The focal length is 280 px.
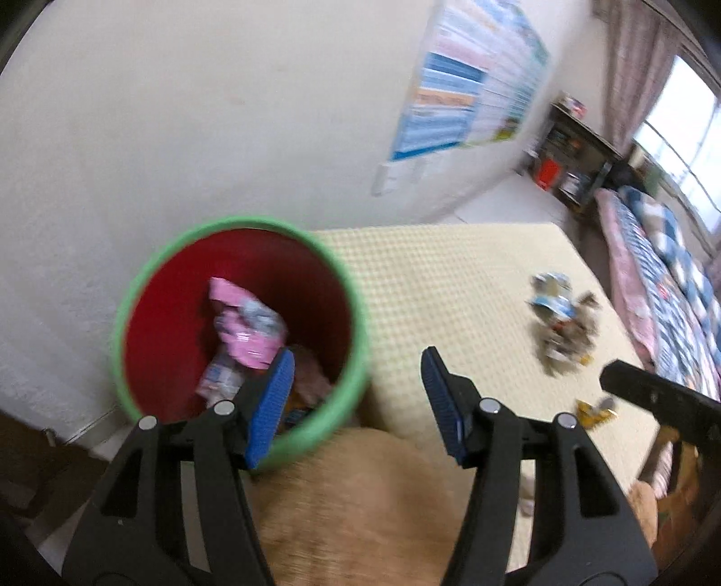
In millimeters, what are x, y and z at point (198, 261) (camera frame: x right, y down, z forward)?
(-178, -26, 274)

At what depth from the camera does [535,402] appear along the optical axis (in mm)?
243

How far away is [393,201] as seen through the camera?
0.76 meters

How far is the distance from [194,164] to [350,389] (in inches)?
12.38

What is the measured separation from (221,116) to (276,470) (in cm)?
36.2

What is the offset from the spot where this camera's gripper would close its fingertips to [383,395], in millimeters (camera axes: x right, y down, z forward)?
(23, 61, 95)

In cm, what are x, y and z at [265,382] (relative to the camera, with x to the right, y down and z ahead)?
(-3.2, 3.5, 8.9)

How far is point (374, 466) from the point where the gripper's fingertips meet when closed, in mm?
77

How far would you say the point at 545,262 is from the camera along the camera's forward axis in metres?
0.41

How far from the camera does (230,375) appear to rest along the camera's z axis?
0.33 metres

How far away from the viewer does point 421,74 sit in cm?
43.6

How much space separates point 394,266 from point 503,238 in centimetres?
22.8

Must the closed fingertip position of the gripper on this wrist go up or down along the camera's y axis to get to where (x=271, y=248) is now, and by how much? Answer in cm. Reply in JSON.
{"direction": "up", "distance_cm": 7.4}

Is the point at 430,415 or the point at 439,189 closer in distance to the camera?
the point at 430,415

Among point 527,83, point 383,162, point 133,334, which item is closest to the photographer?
point 133,334

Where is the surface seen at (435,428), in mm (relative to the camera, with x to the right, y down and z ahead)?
(68, 126, 213)

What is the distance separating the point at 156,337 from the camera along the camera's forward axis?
0.783ft

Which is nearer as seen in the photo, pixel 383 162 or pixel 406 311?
pixel 406 311

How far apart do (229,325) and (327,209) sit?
0.35 meters

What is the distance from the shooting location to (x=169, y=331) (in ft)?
0.86

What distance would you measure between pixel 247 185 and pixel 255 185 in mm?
16

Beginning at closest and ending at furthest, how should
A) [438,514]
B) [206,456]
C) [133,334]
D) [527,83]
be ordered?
1. [206,456]
2. [438,514]
3. [133,334]
4. [527,83]

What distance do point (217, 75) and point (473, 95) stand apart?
722 mm

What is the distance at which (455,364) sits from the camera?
258mm

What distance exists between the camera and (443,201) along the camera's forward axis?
1083 mm

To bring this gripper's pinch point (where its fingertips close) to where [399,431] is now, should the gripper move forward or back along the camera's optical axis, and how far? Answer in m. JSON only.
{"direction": "forward", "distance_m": 0.076}

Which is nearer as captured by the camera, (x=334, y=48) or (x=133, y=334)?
(x=133, y=334)
